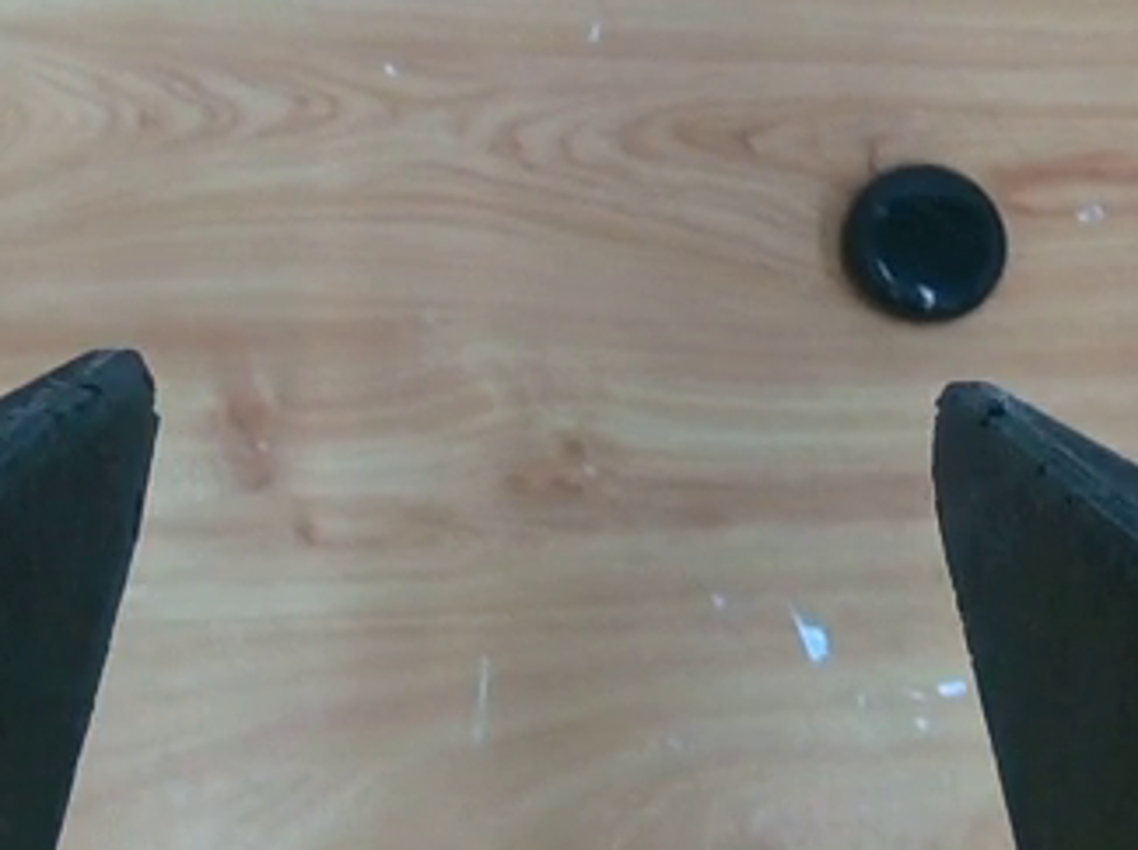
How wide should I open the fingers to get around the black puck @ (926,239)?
About 4.8 cm.
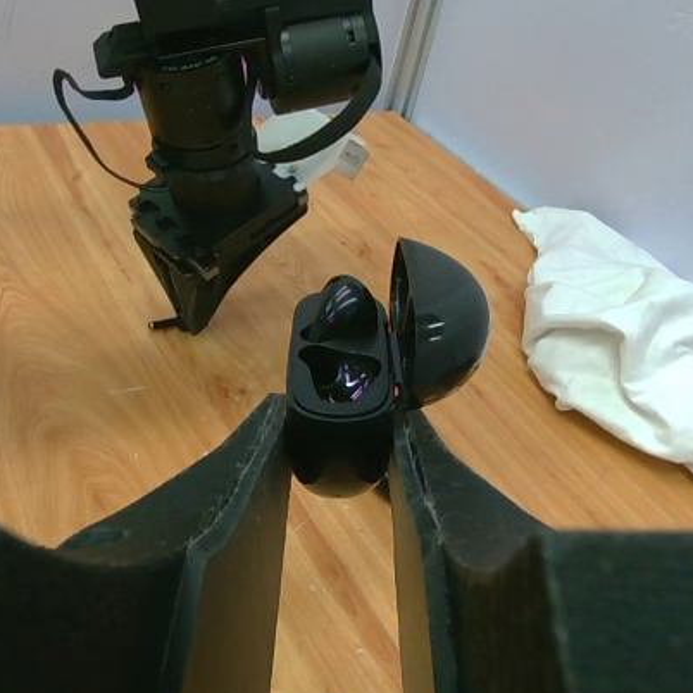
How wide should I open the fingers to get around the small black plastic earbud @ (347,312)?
About 1.2 cm.
